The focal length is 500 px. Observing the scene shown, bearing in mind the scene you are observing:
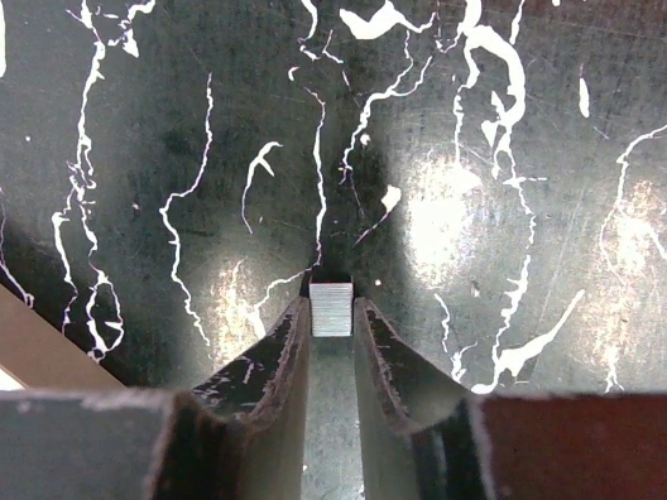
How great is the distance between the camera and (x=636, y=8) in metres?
0.129

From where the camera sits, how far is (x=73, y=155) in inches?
5.70

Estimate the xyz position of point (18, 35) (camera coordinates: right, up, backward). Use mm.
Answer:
(-88, 60, -137)

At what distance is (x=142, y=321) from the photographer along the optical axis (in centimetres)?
15.7

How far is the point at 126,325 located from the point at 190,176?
0.053 metres

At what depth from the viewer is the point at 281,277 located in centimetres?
15.2

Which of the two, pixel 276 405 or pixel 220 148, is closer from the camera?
pixel 276 405

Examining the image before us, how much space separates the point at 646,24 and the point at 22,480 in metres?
0.162

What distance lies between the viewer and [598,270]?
0.483 feet

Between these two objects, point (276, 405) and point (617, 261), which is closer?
point (276, 405)

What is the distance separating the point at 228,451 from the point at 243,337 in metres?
0.113

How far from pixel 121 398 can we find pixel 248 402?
42 mm

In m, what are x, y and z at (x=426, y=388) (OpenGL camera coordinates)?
(0.015, -0.023, -0.081)

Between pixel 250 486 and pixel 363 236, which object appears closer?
pixel 250 486

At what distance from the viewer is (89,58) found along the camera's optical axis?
0.138 m

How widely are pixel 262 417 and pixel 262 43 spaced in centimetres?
10.6

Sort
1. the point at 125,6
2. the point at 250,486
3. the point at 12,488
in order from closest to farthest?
1. the point at 12,488
2. the point at 250,486
3. the point at 125,6

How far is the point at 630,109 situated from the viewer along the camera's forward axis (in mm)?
136

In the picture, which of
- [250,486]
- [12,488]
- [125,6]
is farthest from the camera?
[125,6]

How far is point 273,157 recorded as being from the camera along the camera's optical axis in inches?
5.62

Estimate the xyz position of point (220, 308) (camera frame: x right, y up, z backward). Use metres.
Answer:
(-0.035, -0.018, -0.155)

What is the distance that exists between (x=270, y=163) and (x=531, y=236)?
0.261 feet

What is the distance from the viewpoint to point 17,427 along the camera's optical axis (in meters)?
0.034
